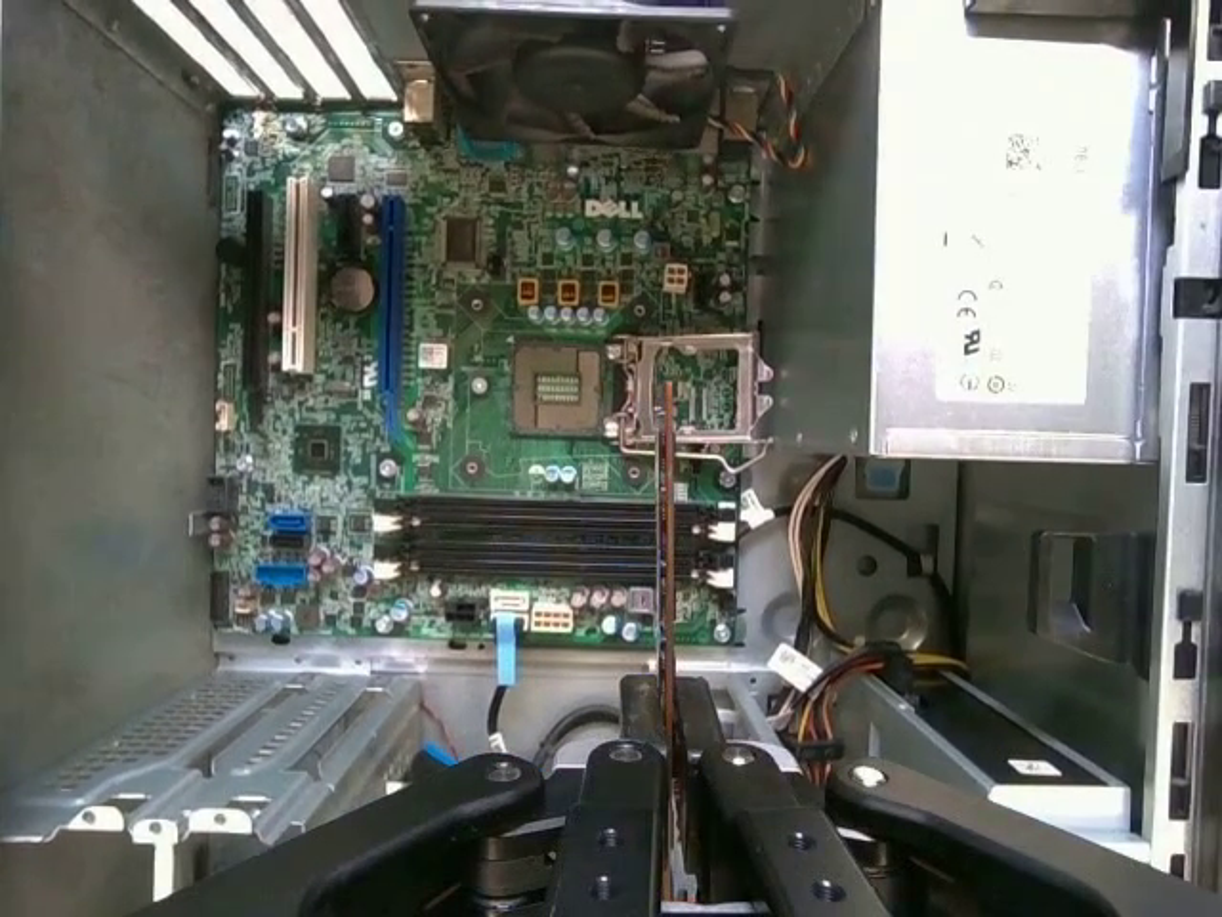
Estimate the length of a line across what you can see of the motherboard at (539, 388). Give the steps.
True size ≈ 25.1 cm
Edges: (218, 367), (765, 403)
Size in pixels = √((765 − 218)² + (403 − 367)²) = 548 px
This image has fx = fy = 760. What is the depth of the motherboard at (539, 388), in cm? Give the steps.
Distance = focal length × true size ÷ size in pixels = 760 × 25.1 ÷ 548 = 34.8 cm
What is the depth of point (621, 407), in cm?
34.5
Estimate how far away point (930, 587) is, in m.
0.37
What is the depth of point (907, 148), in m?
0.21
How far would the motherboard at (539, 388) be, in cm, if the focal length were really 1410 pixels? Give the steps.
Distance = focal length × true size ÷ size in pixels = 1410 × 25.1 ÷ 548 = 64.6 cm
